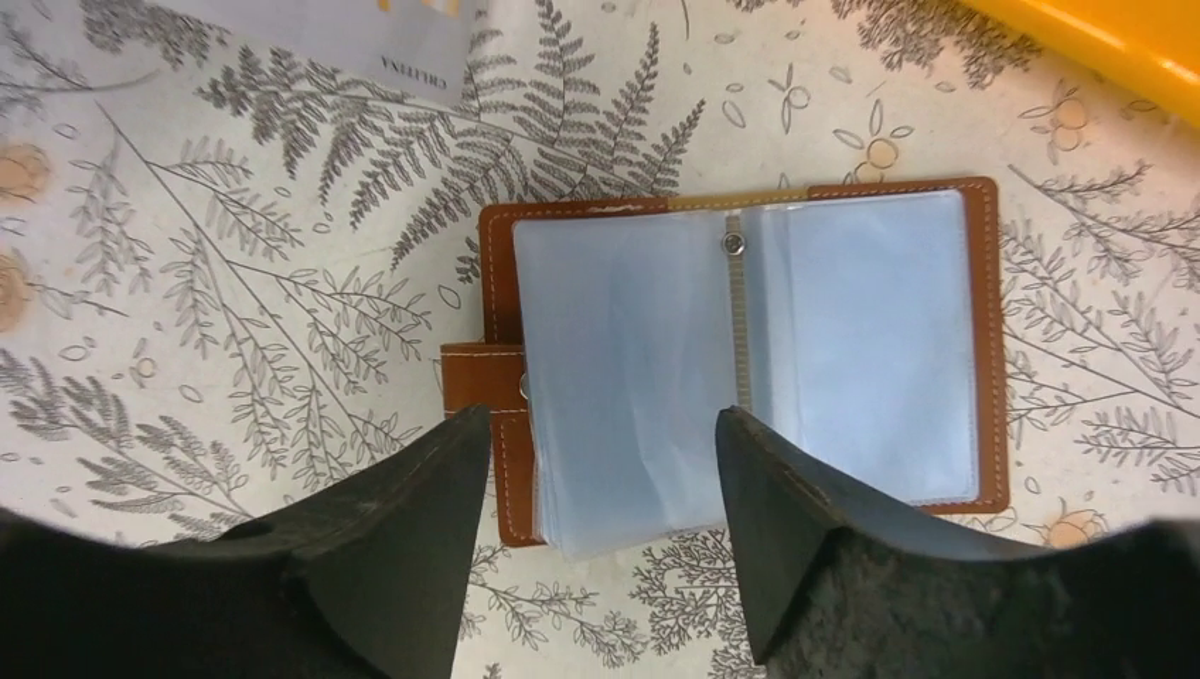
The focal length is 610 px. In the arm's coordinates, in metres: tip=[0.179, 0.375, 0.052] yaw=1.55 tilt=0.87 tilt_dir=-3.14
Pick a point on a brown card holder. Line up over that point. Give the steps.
Brown card holder: at (481, 364)
Where the gripper would land: (606, 407)
Error right in the picture: about -0.036 m
Error up in the picture: about 0.013 m
Picture right, in the arm's axes = (cos(yaw), sin(yaw)) = (cos(1.55), sin(1.55)) = (0.021, 1.000)
Picture up, in the arm's axes = (-sin(yaw), cos(yaw)) = (-1.000, 0.021)
Move = error right * picture right + error up * picture up = -0.036 * (0.021, 1.000) + 0.013 * (-1.000, 0.021) = (-0.014, -0.036) m
Goal = tip + move = (0.179, 0.375) + (-0.014, -0.036) = (0.165, 0.339) m
Distance to move = sqrt((-0.014)^2 + (-0.036)^2) = 0.039 m
Lined up before the move (within 0.02 m)? 0.039 >= 0.02, so no
